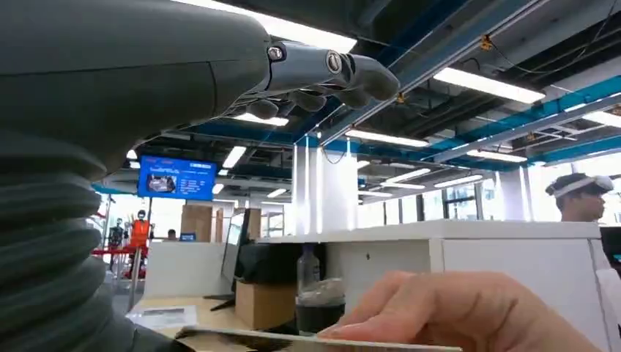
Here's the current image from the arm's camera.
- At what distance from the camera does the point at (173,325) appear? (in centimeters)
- 85.2 centimeters
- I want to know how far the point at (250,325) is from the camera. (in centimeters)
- 83.8 centimeters
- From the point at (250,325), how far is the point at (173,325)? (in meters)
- 0.213 meters
